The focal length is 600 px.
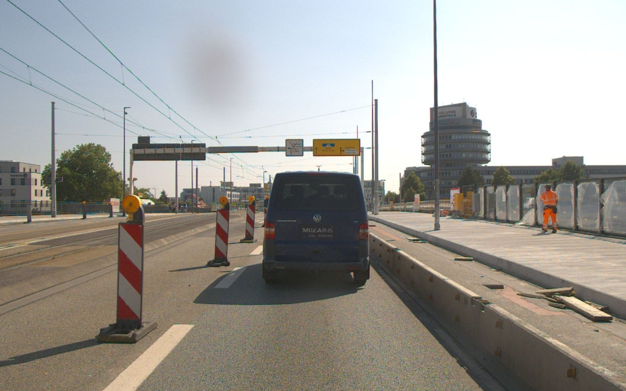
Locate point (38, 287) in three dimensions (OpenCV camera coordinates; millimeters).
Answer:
(-4294, 1372, 9557)

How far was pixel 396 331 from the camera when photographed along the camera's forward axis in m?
6.95

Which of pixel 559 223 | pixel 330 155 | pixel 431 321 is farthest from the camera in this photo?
pixel 330 155

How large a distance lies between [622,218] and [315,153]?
2215 inches

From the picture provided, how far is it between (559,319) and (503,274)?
531 centimetres

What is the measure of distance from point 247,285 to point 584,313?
5.39m

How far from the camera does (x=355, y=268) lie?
9.75m

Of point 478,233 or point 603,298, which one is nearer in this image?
point 603,298

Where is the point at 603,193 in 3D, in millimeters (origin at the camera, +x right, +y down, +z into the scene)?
(9572, -71, 19742)

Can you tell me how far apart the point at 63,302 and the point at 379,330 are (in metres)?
4.64

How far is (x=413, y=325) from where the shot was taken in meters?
7.30

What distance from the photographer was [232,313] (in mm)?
7950

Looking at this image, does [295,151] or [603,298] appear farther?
[295,151]

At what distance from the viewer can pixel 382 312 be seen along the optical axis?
820cm

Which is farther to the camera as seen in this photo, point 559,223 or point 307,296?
point 559,223

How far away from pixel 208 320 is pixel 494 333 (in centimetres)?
354

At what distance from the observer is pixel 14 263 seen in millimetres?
12047

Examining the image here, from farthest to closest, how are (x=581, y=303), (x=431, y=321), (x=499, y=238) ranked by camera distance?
(x=499, y=238) > (x=581, y=303) > (x=431, y=321)

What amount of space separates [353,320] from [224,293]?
2.69m

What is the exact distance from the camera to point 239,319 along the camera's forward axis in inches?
299

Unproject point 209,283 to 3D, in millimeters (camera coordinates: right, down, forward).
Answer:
(-1811, 1467, 10611)

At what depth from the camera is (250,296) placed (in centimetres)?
934

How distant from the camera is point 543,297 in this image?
10.0 metres
